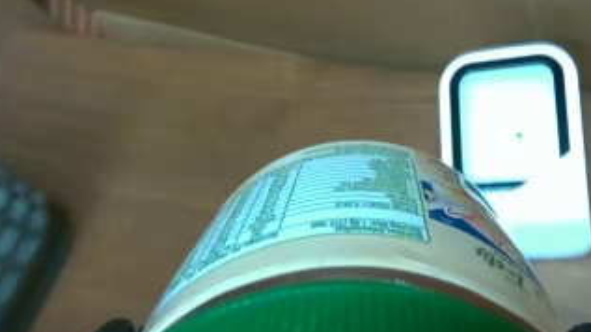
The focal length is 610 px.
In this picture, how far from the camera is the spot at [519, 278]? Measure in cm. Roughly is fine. 8 centimetres
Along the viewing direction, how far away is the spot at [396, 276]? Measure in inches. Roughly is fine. 3 inches
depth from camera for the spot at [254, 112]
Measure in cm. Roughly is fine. 59 centimetres
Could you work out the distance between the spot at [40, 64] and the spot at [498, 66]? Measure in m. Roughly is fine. 0.64 metres
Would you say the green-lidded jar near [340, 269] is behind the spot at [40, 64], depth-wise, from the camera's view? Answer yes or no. no
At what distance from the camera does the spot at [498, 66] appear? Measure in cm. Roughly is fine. 37 centimetres
